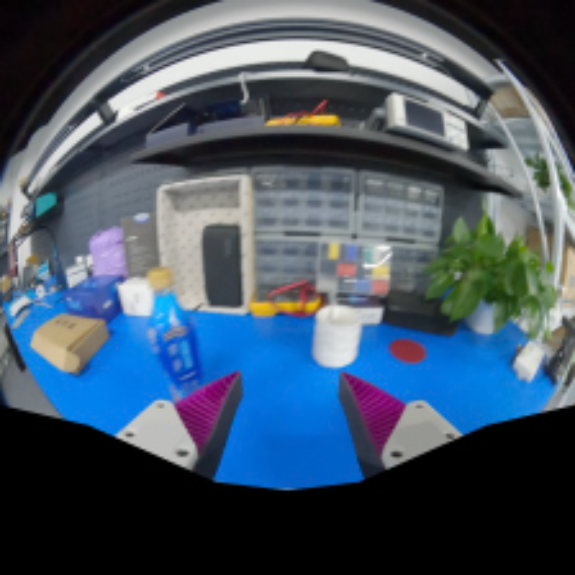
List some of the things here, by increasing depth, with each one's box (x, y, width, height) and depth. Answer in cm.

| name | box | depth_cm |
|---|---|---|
| white paper roll | [313, 305, 49, 62] | 36.0 |
| red round disc | [390, 339, 36, 26] | 42.4 |
| black rectangular case | [203, 223, 41, 85] | 52.3 |
| clear plastic drawer organizer | [357, 172, 87, 72] | 54.1 |
| purple bag | [90, 226, 38, 51] | 55.7 |
| clear plastic drawer organizer | [252, 167, 102, 69] | 55.9 |
| beige storage basket | [157, 175, 97, 138] | 56.3 |

